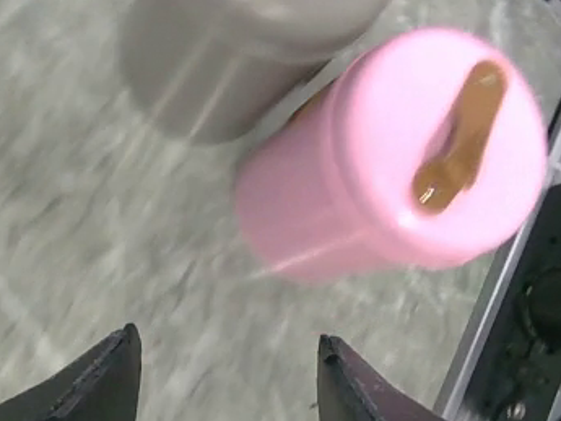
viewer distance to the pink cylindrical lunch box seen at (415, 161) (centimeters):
27.4
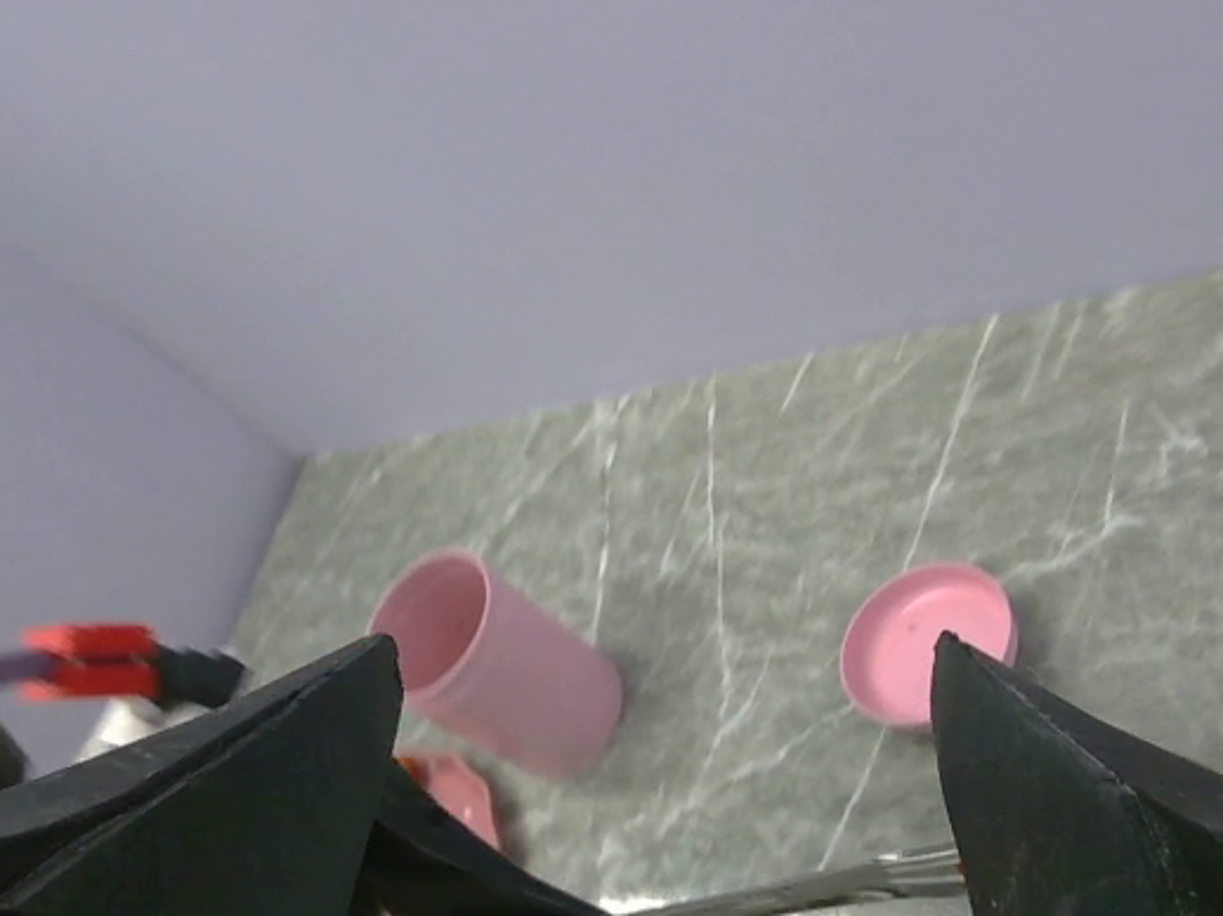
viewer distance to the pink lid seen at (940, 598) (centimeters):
59.6
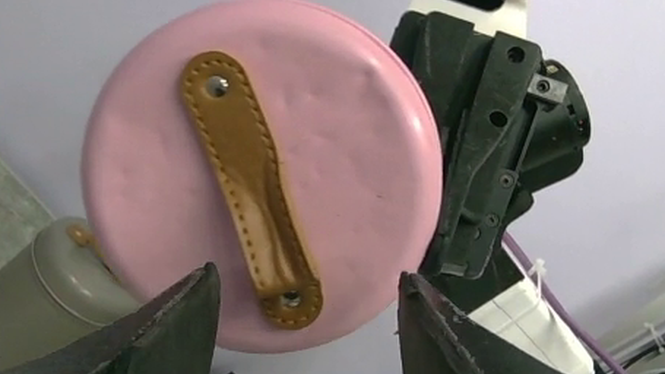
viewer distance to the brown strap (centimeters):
15.4
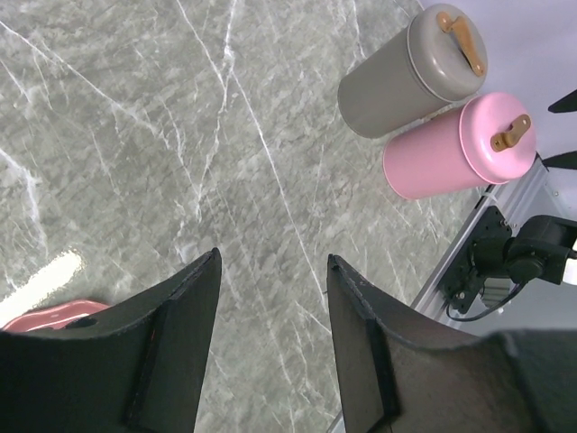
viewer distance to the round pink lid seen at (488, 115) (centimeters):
39.2
